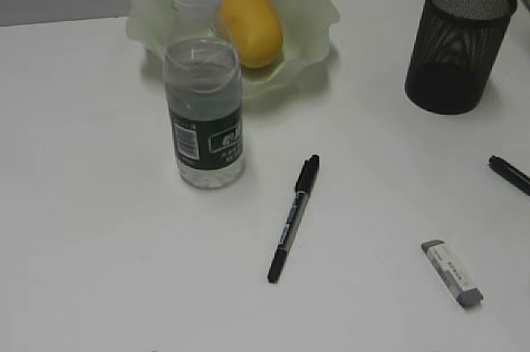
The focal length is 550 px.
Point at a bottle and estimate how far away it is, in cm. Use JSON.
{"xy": [202, 64], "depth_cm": 38.9}
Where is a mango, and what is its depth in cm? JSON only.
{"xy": [251, 19], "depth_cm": 56.6}
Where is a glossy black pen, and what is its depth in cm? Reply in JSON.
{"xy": [304, 186], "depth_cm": 47.1}
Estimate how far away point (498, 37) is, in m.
0.498
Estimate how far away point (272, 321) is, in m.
0.400
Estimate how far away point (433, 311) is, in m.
0.409
